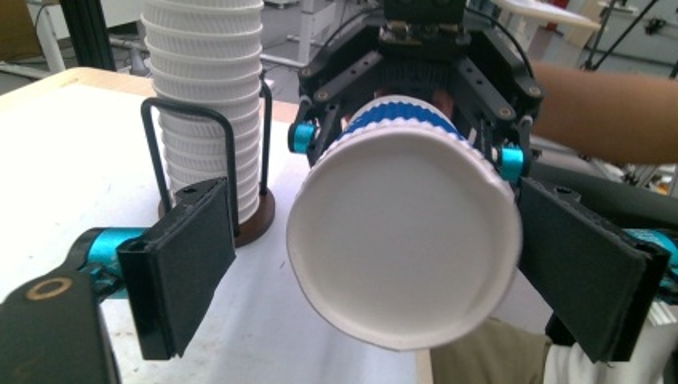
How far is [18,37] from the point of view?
1987 millimetres

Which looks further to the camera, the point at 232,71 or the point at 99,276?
the point at 232,71

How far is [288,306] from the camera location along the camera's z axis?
0.887 ft

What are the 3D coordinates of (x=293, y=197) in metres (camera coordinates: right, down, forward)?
(-0.050, 0.006, 0.380)

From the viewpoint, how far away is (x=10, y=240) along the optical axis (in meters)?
0.280

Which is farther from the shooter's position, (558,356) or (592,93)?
(558,356)

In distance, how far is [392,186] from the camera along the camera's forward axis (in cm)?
8.2

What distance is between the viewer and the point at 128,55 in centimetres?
228.5

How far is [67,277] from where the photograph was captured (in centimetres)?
6.2

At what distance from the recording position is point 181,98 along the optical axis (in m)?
0.235

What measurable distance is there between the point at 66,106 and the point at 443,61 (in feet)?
1.665

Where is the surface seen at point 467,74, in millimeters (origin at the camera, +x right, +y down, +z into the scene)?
(67, -62, 182)

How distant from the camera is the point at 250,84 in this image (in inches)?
9.90

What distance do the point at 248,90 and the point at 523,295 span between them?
1.187m

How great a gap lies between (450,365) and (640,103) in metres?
0.299

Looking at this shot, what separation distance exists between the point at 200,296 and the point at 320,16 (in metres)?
3.098

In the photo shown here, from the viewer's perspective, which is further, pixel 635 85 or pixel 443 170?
pixel 635 85
